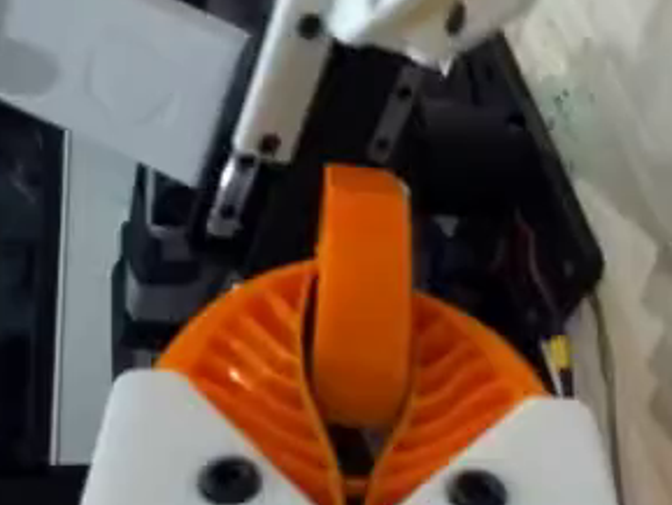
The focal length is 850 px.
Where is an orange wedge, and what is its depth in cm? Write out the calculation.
Location: (363, 294)
Edges: (315, 296), (411, 299)
Apparent size = sqrt((411 - 315)^2 + (299 - 296)^2) = 96 px
Physical size: about 2.0 cm
Depth = focal length * physical size / apparent size = 850 * 2.0 / 96 = 17.7 cm
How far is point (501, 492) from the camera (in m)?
0.141
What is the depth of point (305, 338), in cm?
17.3
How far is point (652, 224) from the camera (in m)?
0.375
